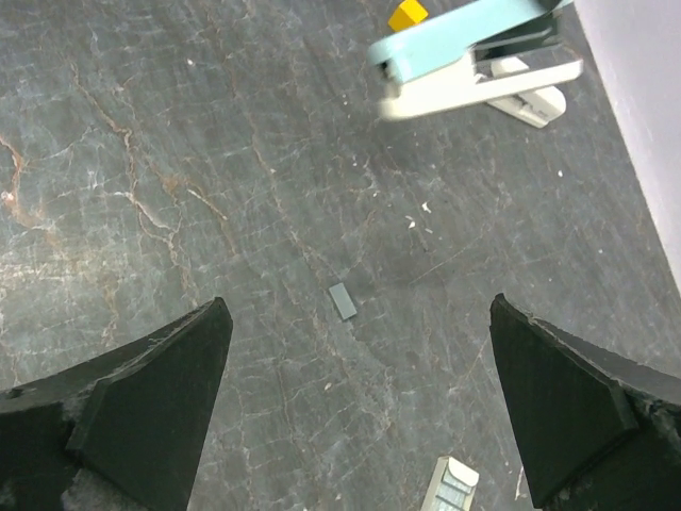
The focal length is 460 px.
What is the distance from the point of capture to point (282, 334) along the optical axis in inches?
12.89

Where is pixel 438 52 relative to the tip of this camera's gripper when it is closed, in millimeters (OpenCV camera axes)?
(38, -107, 53)

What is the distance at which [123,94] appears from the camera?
1.094 feet

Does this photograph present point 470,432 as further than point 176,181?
Yes

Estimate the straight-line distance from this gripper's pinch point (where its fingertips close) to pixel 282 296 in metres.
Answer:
0.19

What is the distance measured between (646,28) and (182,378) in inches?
28.43

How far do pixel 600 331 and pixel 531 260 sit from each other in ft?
0.36

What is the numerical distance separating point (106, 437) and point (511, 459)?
14.59 inches

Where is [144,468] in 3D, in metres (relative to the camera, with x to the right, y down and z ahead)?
(-0.039, 0.043, 0.093)

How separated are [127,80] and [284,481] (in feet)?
0.98

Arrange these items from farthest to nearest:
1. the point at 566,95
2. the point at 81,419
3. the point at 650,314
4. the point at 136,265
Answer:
the point at 566,95
the point at 650,314
the point at 136,265
the point at 81,419

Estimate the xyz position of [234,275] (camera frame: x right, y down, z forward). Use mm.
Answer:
(-74, 14, 326)

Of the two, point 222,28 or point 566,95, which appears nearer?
point 222,28

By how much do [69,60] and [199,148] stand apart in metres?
0.10

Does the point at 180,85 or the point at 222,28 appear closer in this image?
the point at 180,85

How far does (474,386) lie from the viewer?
0.38 metres

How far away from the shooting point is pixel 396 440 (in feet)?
1.11

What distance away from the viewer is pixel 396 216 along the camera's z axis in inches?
15.66

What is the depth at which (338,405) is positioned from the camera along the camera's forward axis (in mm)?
328

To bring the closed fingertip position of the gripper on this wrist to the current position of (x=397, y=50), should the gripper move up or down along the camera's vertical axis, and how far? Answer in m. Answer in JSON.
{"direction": "up", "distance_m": 0.106}

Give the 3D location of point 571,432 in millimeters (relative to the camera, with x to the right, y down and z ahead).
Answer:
(46, 36, 89)

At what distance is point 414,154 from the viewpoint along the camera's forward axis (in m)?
0.43

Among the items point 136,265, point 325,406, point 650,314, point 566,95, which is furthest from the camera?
point 566,95

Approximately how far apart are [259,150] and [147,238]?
109 mm

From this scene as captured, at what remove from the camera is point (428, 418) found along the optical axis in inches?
13.89

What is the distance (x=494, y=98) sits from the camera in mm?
216

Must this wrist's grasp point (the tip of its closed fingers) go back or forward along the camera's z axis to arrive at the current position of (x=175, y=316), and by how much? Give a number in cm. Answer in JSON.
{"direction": "forward", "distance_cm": 15.3}
